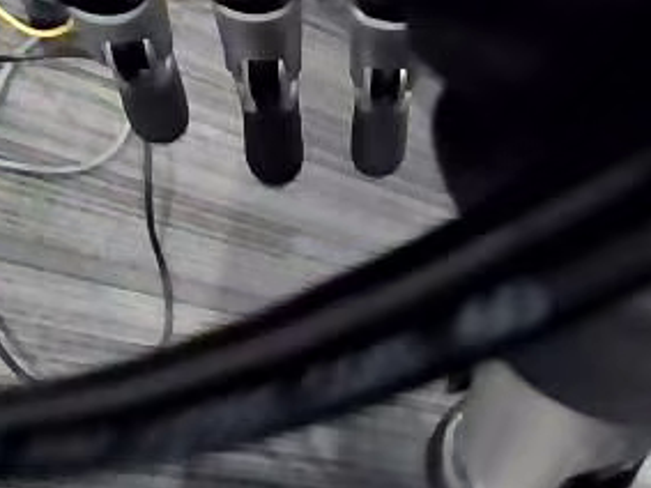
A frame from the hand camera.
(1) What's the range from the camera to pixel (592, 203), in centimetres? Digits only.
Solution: 6.8
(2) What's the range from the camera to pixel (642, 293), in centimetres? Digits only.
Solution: 7.0
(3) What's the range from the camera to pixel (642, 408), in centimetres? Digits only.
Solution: 8.3
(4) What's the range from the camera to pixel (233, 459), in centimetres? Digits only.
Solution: 60.3
